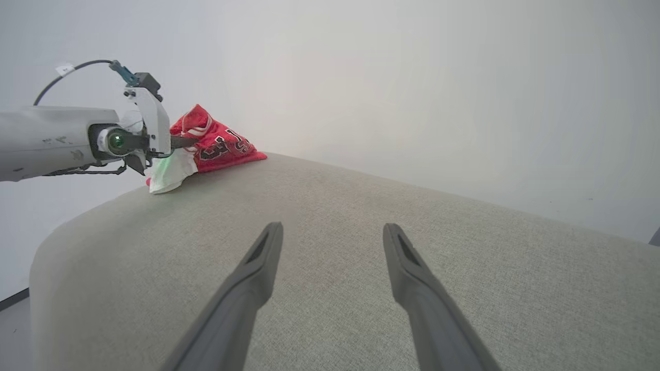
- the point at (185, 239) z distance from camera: 34 cm
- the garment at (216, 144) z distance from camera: 50 cm
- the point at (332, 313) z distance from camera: 21 cm
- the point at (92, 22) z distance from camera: 72 cm
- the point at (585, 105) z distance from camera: 37 cm
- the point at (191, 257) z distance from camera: 30 cm
